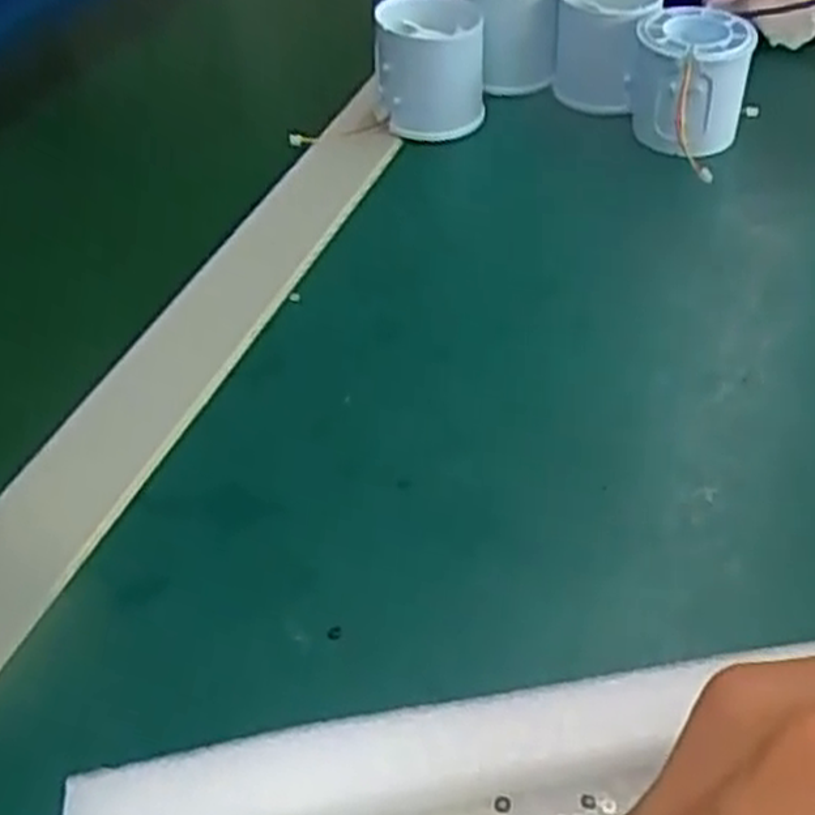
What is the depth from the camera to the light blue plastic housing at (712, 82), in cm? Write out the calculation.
Edges: (696, 6), (696, 158)
True size across the view ~ 7.2 cm
Size in pixels = 158 - 6 = 152 px
Focal length ~ 1010 px
Depth = focal length * true size / size in pixels = 1010 * 7.2 / 152 = 47.8 cm
